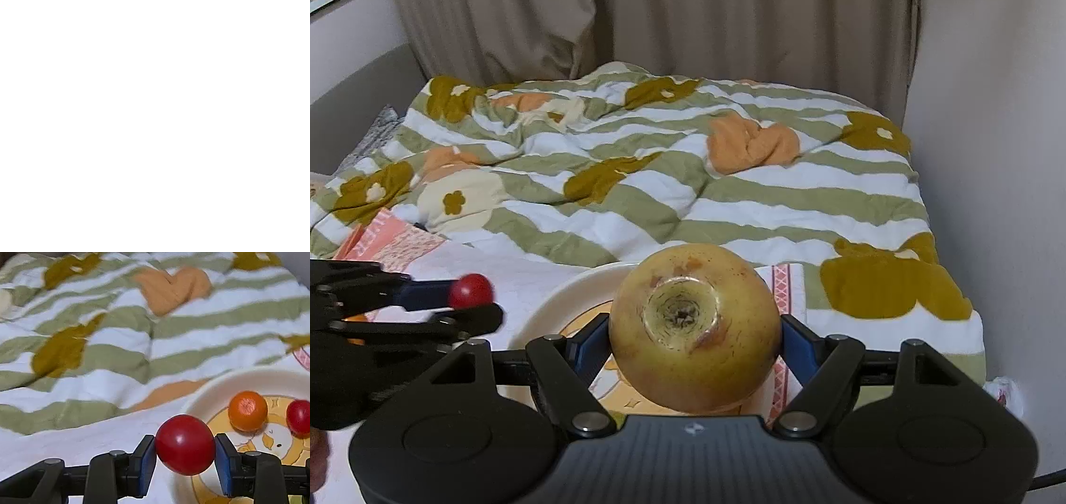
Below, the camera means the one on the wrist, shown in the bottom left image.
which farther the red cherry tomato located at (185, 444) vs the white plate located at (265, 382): the white plate
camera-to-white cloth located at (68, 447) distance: 0.288 meters
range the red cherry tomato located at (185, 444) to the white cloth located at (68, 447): 0.187 meters
